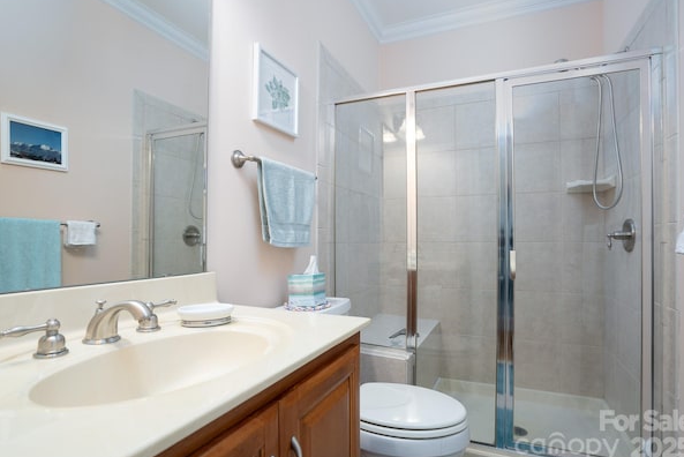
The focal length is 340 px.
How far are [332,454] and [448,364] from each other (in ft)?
4.68

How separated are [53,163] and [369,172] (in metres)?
1.62

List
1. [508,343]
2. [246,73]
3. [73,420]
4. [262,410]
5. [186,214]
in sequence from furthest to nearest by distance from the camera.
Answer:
[508,343] → [246,73] → [186,214] → [262,410] → [73,420]

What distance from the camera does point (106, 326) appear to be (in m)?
0.76

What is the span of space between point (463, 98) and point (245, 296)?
1567mm

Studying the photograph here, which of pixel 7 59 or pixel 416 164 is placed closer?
pixel 7 59

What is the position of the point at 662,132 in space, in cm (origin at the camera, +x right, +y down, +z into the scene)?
(136, -41, 140)

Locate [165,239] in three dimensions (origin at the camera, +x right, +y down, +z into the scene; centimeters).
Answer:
(-54, 3, 104)

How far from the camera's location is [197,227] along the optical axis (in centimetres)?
114

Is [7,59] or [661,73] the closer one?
[7,59]

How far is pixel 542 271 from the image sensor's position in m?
1.85

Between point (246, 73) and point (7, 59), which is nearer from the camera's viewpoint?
point (7, 59)

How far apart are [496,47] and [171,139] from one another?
2.40m

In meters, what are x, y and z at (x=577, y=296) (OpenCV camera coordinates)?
(1.31, 0.38, 1.84)

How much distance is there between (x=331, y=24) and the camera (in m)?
2.02

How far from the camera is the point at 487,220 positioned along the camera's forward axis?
1878mm

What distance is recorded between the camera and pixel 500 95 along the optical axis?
68.6 inches

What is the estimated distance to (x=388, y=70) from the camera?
2781 millimetres

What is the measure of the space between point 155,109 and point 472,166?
1.64 m

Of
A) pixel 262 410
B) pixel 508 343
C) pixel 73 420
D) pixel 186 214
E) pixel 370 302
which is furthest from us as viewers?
pixel 370 302

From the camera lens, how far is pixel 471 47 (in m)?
2.51

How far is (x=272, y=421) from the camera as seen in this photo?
1.97 feet

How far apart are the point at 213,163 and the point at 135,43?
0.40m
